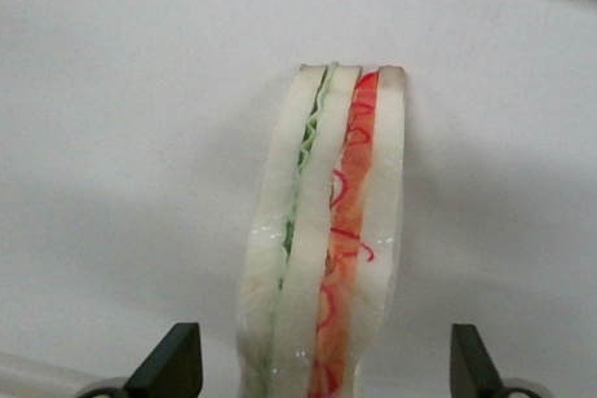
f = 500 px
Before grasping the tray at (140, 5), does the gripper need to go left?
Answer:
Yep.
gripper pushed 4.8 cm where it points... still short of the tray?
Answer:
Yep.
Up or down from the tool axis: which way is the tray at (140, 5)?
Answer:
Up.
